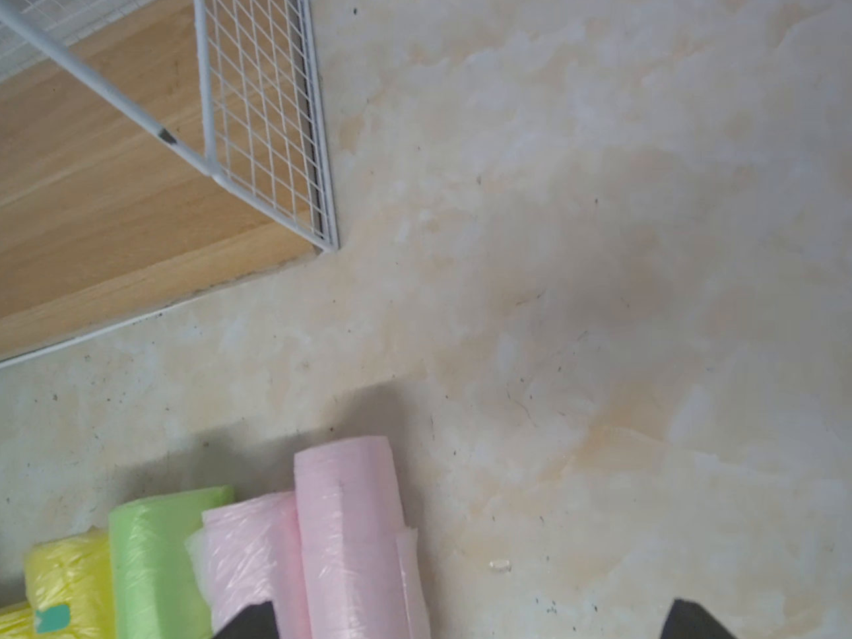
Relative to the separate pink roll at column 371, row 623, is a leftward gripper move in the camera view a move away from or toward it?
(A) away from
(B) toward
(B)
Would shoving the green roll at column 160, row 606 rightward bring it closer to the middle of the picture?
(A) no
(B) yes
(B)
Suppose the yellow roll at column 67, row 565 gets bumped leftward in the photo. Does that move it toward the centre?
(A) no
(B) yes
(A)
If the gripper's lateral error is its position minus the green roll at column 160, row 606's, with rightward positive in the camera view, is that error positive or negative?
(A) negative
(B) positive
(B)
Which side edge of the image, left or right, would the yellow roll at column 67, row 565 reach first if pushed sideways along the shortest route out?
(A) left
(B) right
(A)
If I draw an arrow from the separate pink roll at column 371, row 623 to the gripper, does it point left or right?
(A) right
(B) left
(A)
